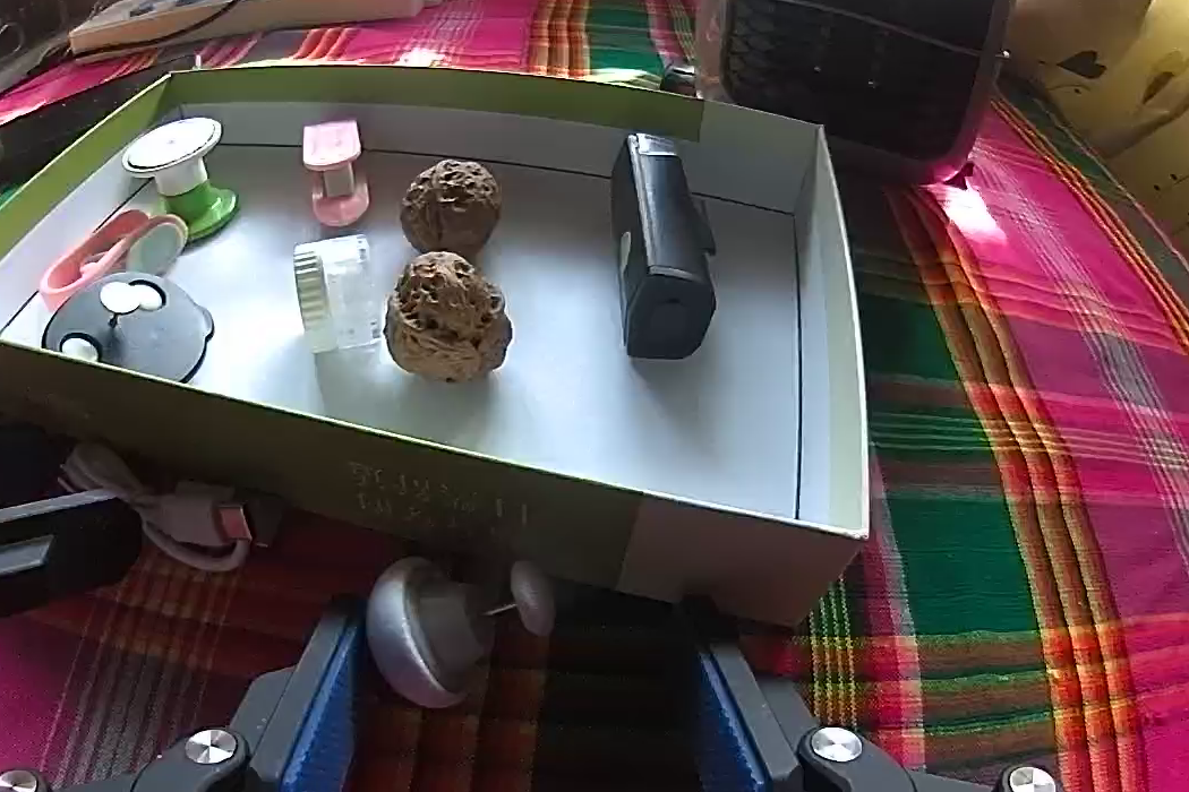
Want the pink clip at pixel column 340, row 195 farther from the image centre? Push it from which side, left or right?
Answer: right
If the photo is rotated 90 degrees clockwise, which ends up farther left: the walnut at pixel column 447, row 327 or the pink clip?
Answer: the walnut
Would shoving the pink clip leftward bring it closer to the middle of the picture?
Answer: no
